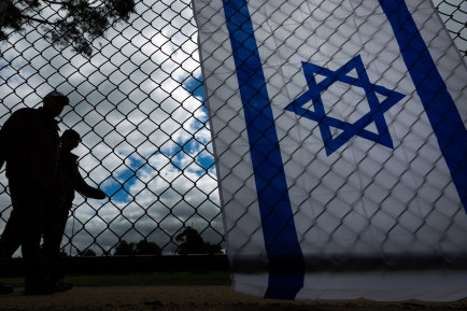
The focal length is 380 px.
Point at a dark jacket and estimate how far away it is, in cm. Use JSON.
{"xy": [25, 150], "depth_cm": 296.1}
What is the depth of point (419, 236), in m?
1.717
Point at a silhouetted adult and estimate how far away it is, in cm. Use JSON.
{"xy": [25, 184], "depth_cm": 291.4}
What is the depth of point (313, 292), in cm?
165.5
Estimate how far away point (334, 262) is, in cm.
168.2
